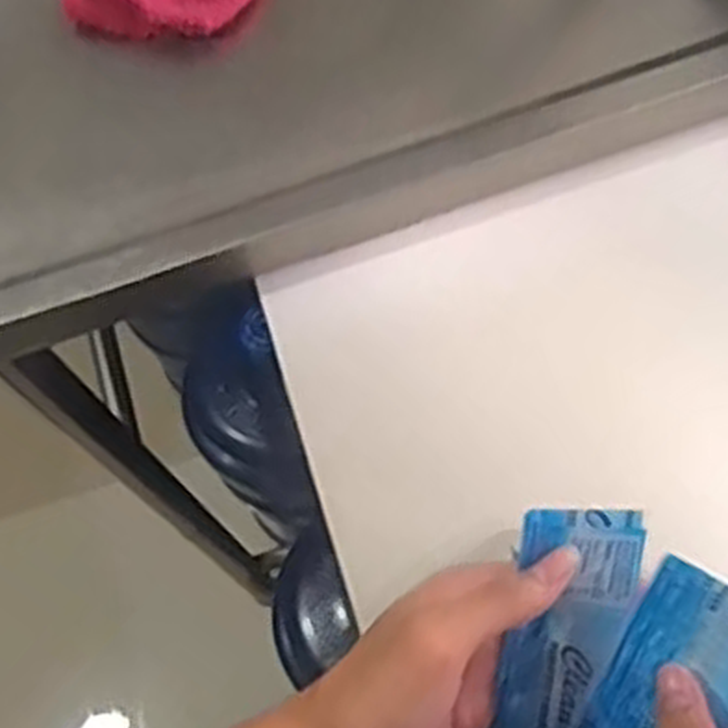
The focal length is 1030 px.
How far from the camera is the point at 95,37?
75.2 cm

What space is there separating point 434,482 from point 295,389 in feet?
0.330

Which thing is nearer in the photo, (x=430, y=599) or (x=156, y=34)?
(x=430, y=599)

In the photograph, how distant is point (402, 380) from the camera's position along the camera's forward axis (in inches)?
24.88

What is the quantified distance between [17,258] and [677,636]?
0.478 meters

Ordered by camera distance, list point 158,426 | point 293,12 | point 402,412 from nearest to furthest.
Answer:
point 402,412, point 293,12, point 158,426

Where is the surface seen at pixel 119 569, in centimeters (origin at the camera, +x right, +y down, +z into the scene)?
(-37.6, 31.8, 163.5)

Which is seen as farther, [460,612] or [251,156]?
[251,156]

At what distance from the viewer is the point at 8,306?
0.651 meters

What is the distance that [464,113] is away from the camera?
67.0 cm

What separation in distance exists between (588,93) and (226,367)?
637 millimetres

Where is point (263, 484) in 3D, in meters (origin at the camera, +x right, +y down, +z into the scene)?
(-0.115, 0.139, 1.212)

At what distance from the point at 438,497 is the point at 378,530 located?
4.1cm

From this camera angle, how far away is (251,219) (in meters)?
0.656

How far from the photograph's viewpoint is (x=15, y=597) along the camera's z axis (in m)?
1.568

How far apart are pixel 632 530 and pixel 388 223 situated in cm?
33.3

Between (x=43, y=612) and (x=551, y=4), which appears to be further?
(x=43, y=612)

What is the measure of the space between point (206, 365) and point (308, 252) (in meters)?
0.534

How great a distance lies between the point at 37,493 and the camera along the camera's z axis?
1562 mm

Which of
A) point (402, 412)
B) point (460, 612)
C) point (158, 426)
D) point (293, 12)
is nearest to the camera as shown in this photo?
point (460, 612)

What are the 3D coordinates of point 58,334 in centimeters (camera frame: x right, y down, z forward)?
(-18.7, -1.8, 65.4)

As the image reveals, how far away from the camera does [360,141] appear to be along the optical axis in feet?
2.181

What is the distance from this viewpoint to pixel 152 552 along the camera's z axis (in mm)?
1650
